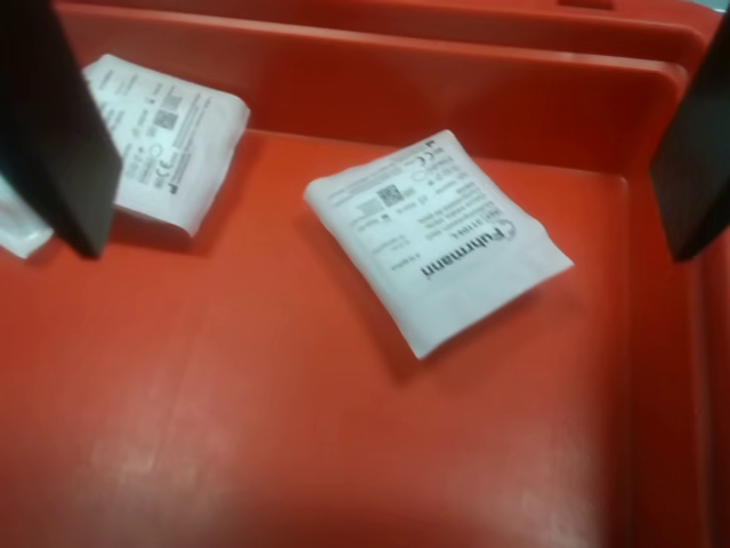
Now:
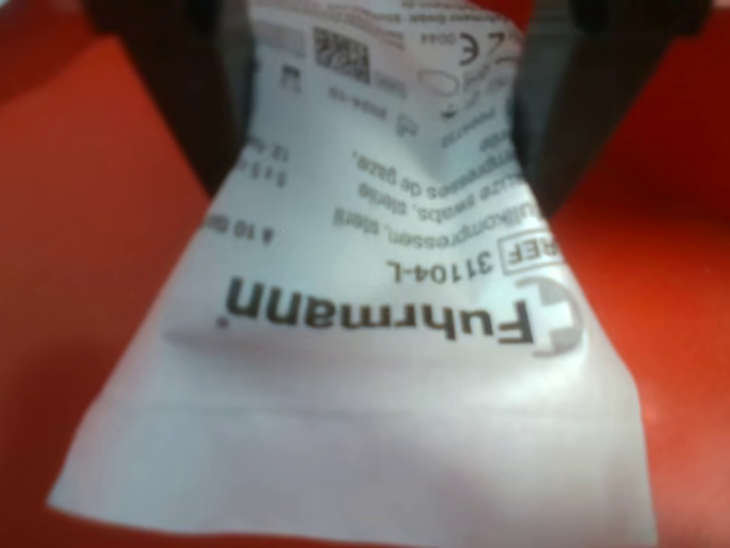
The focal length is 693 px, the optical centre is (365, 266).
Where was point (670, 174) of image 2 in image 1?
[504, 152]
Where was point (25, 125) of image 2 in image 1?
[248, 223]
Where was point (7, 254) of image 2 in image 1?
[278, 271]
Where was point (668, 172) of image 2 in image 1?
[504, 152]
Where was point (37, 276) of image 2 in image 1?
[295, 275]
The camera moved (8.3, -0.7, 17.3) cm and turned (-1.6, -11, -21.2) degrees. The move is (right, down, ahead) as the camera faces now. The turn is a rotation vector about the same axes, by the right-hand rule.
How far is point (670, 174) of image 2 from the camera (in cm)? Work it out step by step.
Same point in image 1: (504, 152)
Lens distortion: small
Without the rotation = (504, 152) rotated by (1.6, 11, 21.2) degrees = (686, 212)
Parallax in y = 212 - 174 = 38 px
Pixels from centre = 212 - 266 = -54 px
Depth = (focal length · move down - pixels from centre · move ahead) / parallax = (693 · (-0.7) - (-54) · 17.3) / 38 = (-485.1 - (-934.2)) / 38 = 449.1 / 38 = 11.8 cm
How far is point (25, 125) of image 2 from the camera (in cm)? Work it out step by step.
Same point in image 1: (248, 223)
Lens distortion: small
Without the rotation = (248, 223) rotated by (1.6, 11, 21.2) degrees = (406, 190)
Parallax in x = 406 - 25 = 381 px
Pixels from centre = 406 - 365 = 41 px
Depth = (focal length · move right - pixels from centre · move ahead) / parallax = (693 · 8.3 - 41 · 17.3) / 381 = (5751.9 - 709.3) / 381 = 5042.6 / 381 = 13.2 cm
